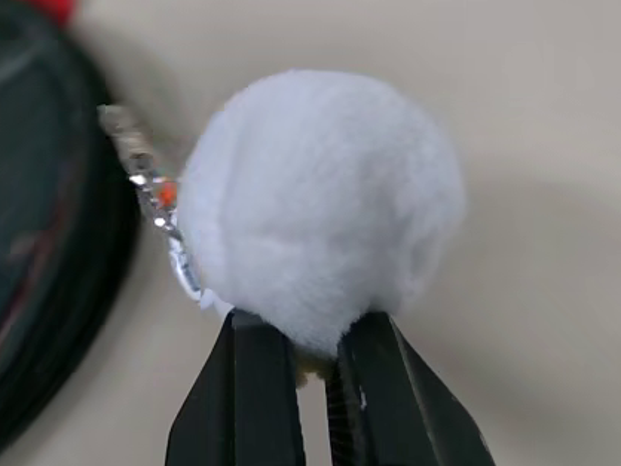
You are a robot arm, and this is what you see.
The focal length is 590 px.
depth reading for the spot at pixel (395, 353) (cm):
7.1
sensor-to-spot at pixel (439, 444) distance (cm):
6.5
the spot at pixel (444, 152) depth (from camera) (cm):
8.4
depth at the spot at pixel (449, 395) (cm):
7.0
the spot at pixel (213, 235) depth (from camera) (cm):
7.8
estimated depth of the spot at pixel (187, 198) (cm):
8.3
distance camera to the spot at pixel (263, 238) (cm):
7.4
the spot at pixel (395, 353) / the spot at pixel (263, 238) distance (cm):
2.1
